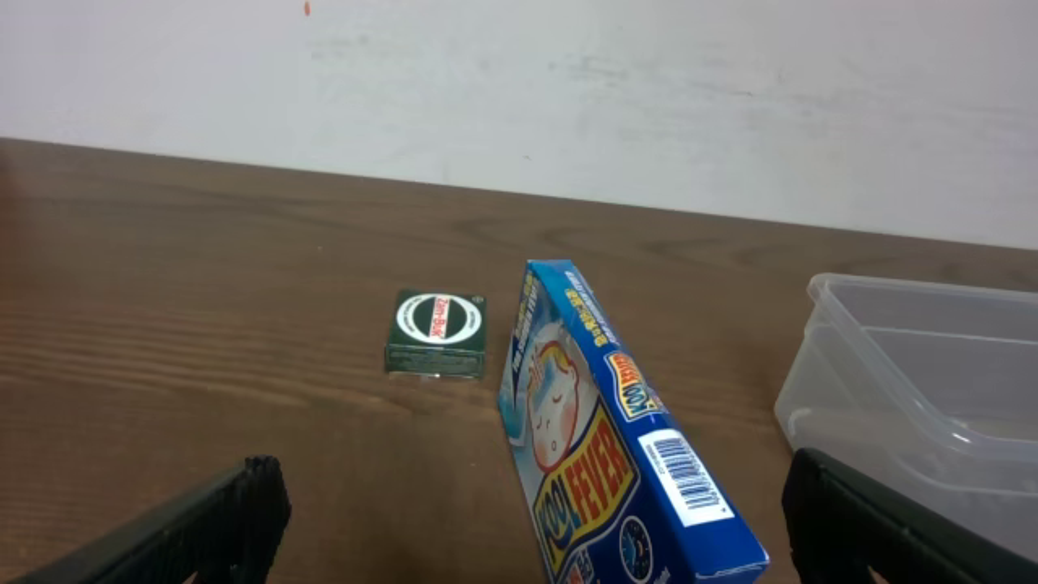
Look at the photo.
How wide does the small green box at (438, 334) measure?
=> Around 59 mm.
Between the blue box at (639, 524) and the small green box at (438, 334), what's closest to the camera?
=> The blue box.
